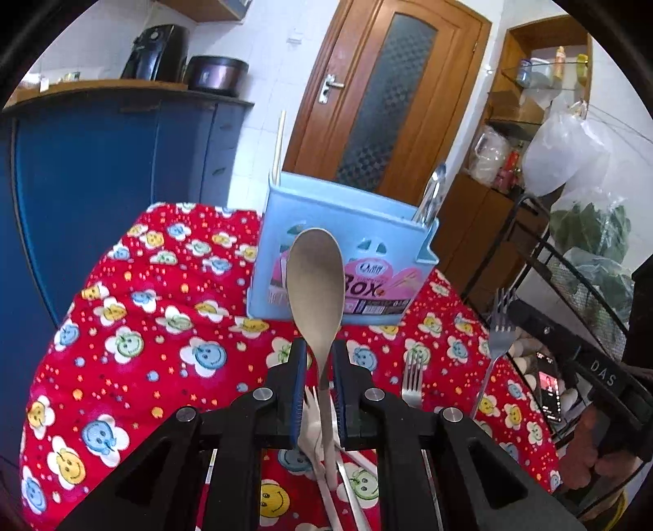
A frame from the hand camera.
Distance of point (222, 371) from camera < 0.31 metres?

Yep

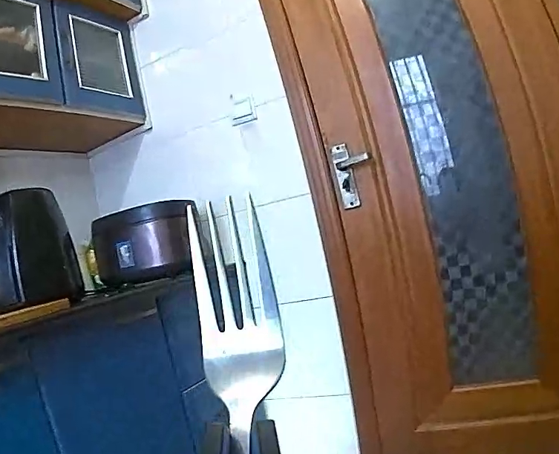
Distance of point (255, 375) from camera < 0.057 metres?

Nope

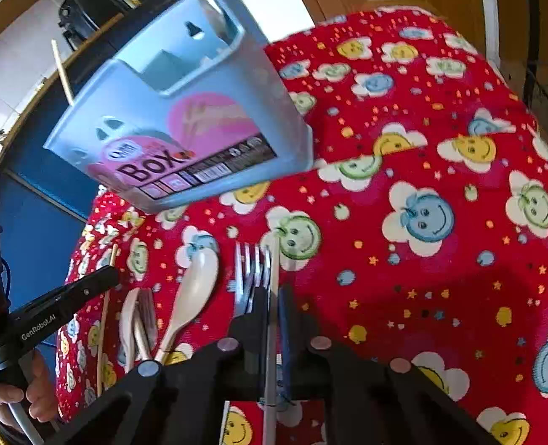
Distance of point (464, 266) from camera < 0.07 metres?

Nope

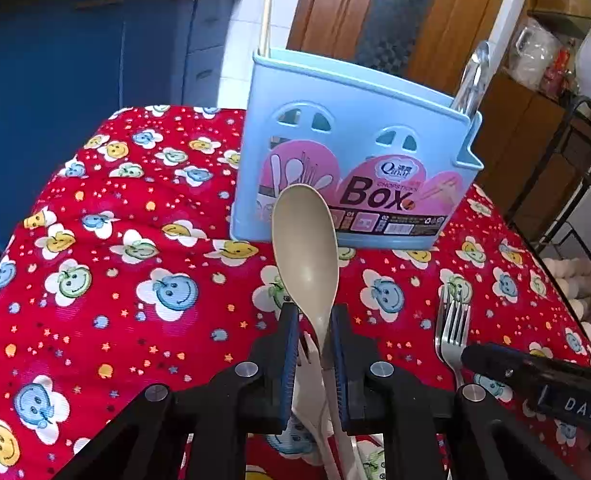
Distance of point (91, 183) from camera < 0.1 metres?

Nope

